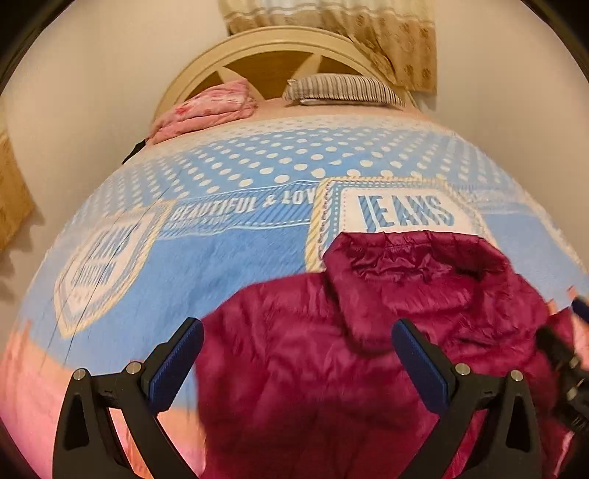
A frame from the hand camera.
Input: How far apart, point to point, are the magenta puffer jacket at (x=368, y=332) and the striped pillow at (x=342, y=90)?
1: 276.7 cm
2: 182.4 cm
3: 120.2 cm
Output: 3
Input: Can you tell me whether the striped pillow at (x=342, y=90) or the blue blanket at (x=228, y=258) is closer to the camera?
1: the blue blanket
2: the striped pillow
Output: 1
Input: which of pixel (x=251, y=74) and the magenta puffer jacket at (x=368, y=332) does the camera see from farther away
1: pixel (x=251, y=74)
2: the magenta puffer jacket at (x=368, y=332)
Output: 1
Input: From this vantage point, how far off is pixel (x=396, y=327)?
1: 73.8 cm
2: 9.8 cm
3: 19.2 cm
4: 37.7 cm
Output: 2
Input: Tell me the distance between pixel (x=251, y=74) and the blue blanket at (x=228, y=258).
1: 70.3 cm
2: 49.9 cm
3: 99.0 cm
4: 139.5 cm
Output: 4
Input: Depth order question: does pixel (x=284, y=389) come after pixel (x=406, y=109) going away from the camera?
1: Yes
2: No
Output: 2
Input: Farther one, pixel (x=345, y=407) or pixel (x=413, y=283)?
1: pixel (x=413, y=283)
2: pixel (x=345, y=407)
Output: 1
